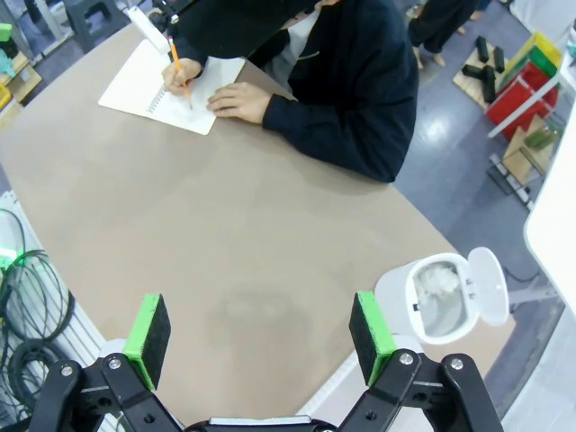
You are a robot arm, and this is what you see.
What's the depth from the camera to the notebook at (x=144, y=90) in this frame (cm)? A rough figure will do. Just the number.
63

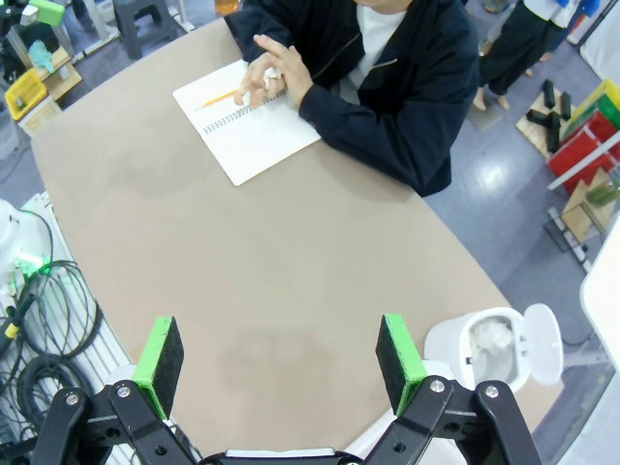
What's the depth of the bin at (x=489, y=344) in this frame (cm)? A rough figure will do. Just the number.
50

